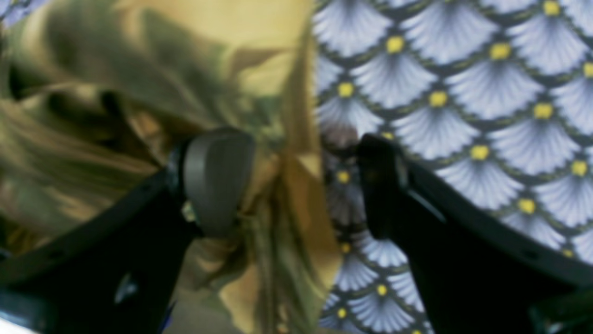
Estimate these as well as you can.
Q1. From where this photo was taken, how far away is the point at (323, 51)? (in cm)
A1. 10.5

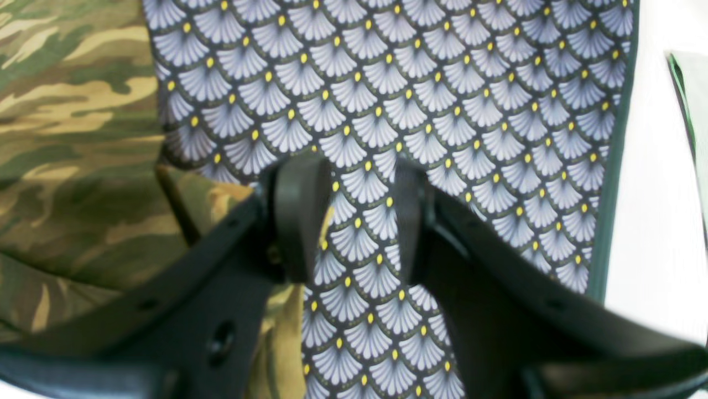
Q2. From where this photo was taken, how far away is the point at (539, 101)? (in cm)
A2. 23.0

